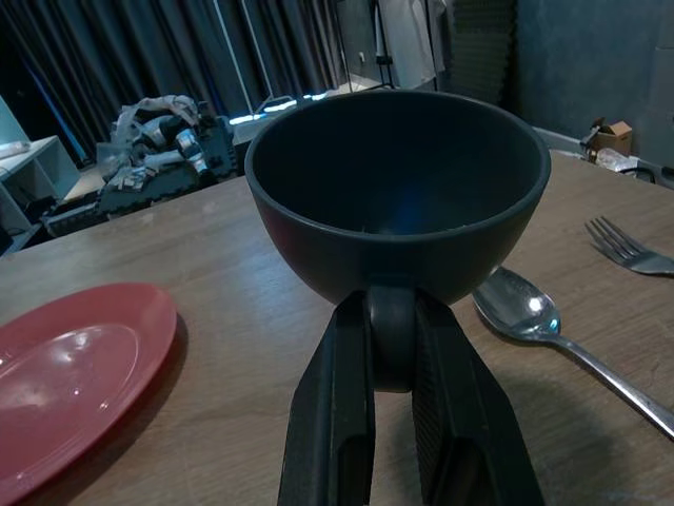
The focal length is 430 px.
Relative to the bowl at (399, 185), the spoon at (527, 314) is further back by 6.8 centimeters.
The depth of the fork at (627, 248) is 26.7 centimeters.
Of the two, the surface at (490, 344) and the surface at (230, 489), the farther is the surface at (490, 344).
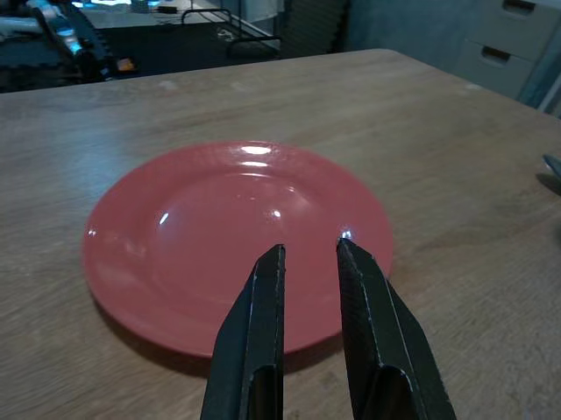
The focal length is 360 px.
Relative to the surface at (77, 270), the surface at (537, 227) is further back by 8.2 centimeters.
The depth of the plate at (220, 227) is 26.5 centimeters.
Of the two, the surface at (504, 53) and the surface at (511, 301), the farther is the surface at (504, 53).
